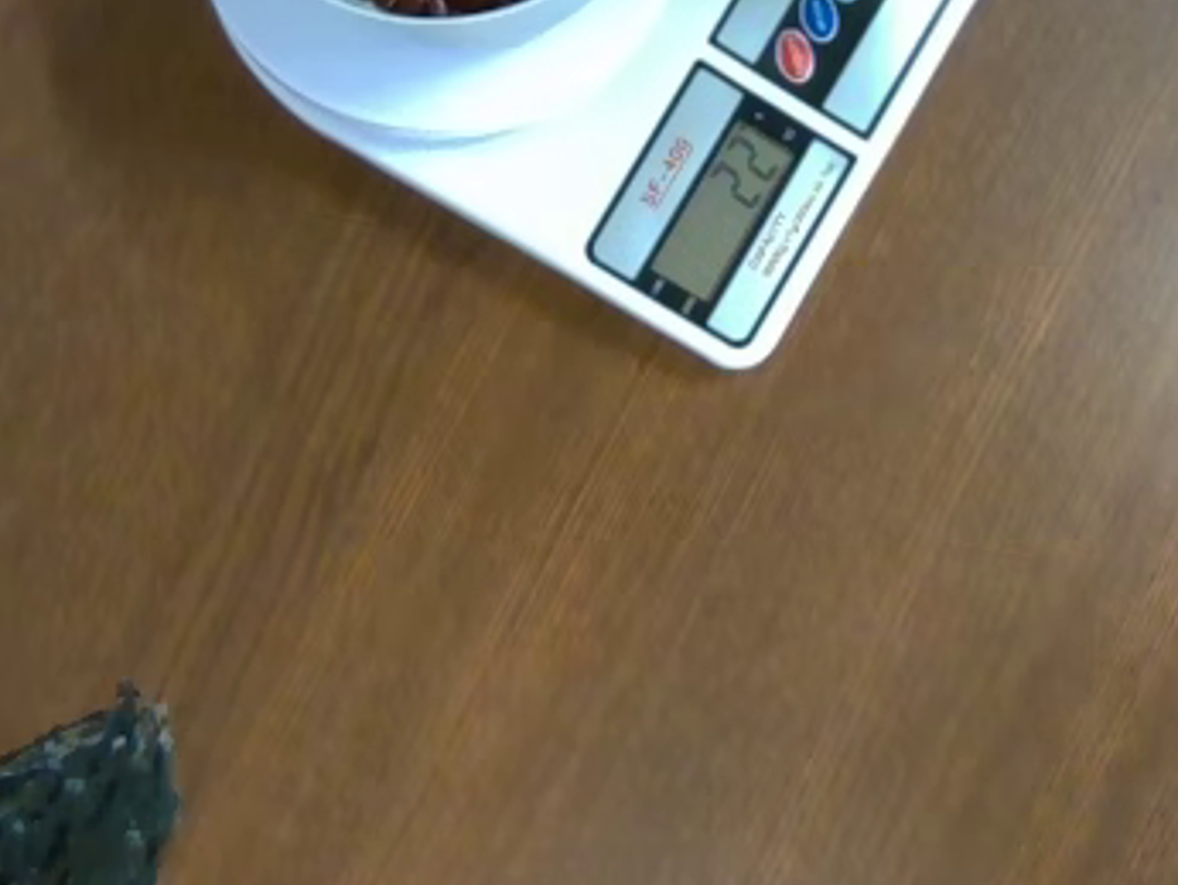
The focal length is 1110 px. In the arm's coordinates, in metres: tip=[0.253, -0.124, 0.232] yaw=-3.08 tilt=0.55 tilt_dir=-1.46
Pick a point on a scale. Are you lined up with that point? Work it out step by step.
Scale: pixel (708, 104)
Spot straight below the gripper: (725, 574)
Error right in the picture ≈ -0.006 m
Error up in the picture ≈ 0.139 m
Picture right, in the arm's axes = (cos(yaw), sin(yaw)) = (cos(-3.08), sin(-3.08)) = (-0.998, -0.062)
Picture up, in the arm's axes = (-sin(yaw), cos(yaw)) = (0.062, -0.998)
Move = error right × picture right + error up × picture up = -0.006 × (-0.998, -0.062) + 0.139 × (0.062, -0.998) = (0.015, -0.138) m
Target = tip + move = (0.253, -0.124) + (0.015, -0.138) = (0.268, -0.262) m
Distance to move = √(0.015² + (-0.138)²) = 0.139 m
Lined up (within 0.02 m)? 0.139 ≥ 0.02, so no
